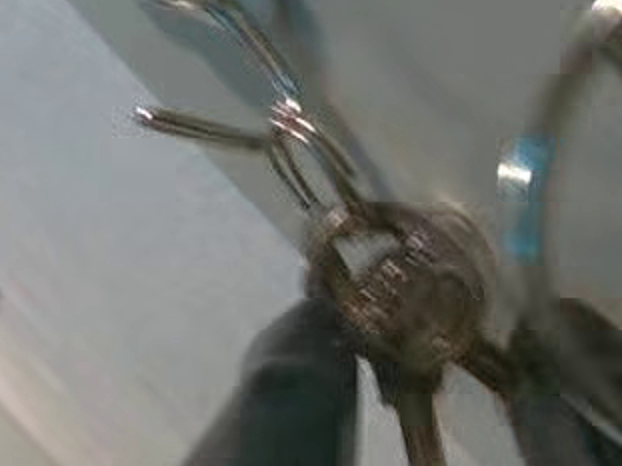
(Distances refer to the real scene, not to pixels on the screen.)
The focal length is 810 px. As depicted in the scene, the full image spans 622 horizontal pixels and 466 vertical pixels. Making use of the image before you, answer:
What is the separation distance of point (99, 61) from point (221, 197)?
1.49 inches

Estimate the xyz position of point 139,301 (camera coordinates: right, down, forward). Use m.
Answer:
(-0.059, 0.024, 0.284)

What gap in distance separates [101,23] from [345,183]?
6.9 cm

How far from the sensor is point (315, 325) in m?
0.090

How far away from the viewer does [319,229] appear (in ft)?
0.388

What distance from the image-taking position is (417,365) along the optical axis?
9.7 centimetres

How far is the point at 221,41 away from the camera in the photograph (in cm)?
12.5

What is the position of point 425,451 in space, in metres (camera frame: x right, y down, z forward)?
(0.015, 0.028, 0.104)

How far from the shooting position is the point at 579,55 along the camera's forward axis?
75mm

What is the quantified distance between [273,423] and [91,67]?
5.05 inches

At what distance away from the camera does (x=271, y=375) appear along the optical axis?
8.1cm

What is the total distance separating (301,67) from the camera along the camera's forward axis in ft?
0.383

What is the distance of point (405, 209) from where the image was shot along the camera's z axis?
0.115 meters

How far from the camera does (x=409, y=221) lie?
0.111 m

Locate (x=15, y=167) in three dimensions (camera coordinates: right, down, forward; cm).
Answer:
(-9.9, -2.2, 28.4)

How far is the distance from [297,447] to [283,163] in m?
0.067
